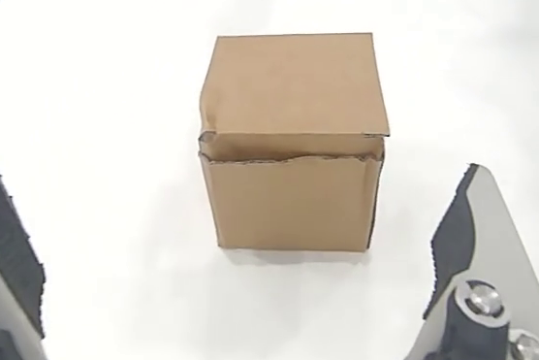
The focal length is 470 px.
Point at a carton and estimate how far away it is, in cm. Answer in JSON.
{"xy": [294, 197], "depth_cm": 21.7}
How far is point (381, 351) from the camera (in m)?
0.21
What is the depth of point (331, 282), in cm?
23.8
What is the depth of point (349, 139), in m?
0.19
